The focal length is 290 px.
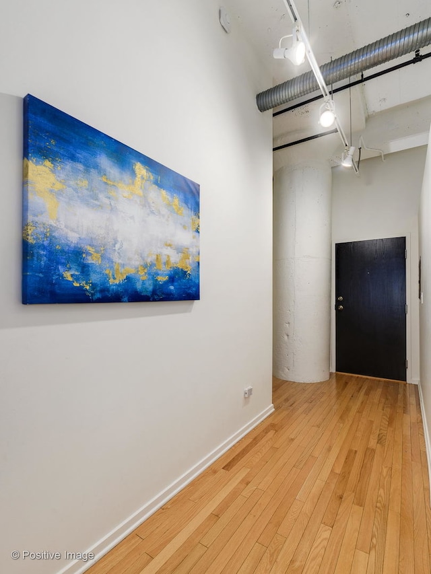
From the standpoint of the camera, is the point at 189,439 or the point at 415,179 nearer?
the point at 189,439

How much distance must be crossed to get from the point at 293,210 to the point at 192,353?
118 inches

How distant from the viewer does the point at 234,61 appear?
2.59 meters

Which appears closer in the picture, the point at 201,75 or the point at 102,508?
the point at 102,508

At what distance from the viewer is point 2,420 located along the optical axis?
110 cm

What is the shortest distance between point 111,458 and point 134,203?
1.36 metres

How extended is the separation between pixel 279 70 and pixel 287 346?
348 cm

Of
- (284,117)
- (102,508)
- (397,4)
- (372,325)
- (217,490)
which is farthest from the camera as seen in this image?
(372,325)

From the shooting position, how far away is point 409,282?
4266 mm

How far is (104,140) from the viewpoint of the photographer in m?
1.45

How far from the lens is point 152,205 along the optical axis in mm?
1718

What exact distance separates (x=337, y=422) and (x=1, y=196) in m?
3.28

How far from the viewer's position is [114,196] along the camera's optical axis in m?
1.50

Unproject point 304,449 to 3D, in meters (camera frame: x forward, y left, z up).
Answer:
(2.47, -0.75, -1.39)

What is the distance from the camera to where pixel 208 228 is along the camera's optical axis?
2258 millimetres

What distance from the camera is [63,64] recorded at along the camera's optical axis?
1.30 meters

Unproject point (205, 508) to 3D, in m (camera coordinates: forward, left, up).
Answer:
(1.80, 0.06, -1.38)

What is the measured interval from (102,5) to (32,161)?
3.25ft

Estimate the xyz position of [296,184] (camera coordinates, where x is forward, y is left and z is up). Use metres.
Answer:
(4.23, -1.18, 1.50)

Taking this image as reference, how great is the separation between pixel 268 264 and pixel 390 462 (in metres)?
2.03

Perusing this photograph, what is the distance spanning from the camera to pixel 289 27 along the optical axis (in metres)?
2.69

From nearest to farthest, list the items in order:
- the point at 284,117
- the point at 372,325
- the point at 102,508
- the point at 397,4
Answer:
the point at 102,508 → the point at 397,4 → the point at 284,117 → the point at 372,325

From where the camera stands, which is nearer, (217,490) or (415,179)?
(217,490)
